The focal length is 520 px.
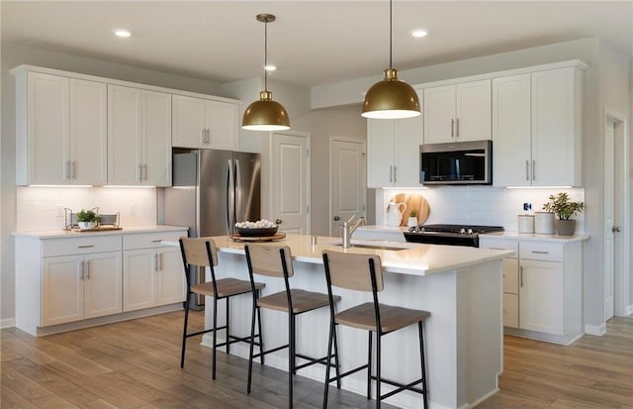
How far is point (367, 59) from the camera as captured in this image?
5578 millimetres

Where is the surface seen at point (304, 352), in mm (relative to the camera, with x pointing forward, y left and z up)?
(3719, 88, -1048)

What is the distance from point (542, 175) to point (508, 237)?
67 centimetres

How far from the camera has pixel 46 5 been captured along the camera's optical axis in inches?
155

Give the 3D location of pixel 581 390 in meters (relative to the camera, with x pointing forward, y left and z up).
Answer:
(3.37, -1.71, -1.20)

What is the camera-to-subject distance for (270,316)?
3.92 meters

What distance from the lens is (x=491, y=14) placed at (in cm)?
413

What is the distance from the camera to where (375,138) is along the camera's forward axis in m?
5.96

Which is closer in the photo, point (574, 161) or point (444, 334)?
point (444, 334)

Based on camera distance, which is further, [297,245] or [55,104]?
[55,104]

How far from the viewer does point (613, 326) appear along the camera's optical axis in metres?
4.98

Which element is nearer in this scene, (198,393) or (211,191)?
(198,393)

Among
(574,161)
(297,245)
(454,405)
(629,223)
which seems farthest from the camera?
(629,223)

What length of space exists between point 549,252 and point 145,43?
4.10m

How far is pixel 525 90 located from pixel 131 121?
13.0 feet

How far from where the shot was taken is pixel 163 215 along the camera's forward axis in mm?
6074

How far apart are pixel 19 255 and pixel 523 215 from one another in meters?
4.81

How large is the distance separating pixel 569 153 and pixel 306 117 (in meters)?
3.46

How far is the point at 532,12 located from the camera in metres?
4.09

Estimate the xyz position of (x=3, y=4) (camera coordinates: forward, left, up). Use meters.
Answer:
(3.92, 2.34, 1.50)

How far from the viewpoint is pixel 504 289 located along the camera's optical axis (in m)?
4.73

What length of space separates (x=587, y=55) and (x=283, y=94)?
11.4 feet

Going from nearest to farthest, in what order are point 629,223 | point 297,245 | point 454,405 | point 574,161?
point 454,405, point 297,245, point 574,161, point 629,223
